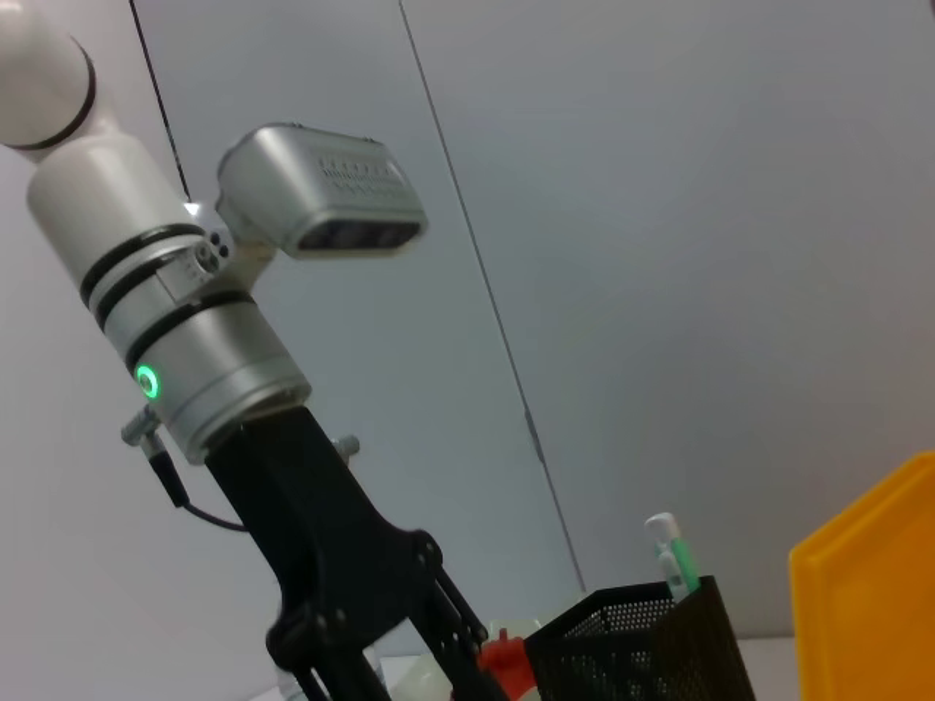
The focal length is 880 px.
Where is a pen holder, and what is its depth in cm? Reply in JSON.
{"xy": [631, 643], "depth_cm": 39.0}
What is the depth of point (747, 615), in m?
0.678
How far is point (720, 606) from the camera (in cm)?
42.6
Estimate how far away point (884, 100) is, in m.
0.561
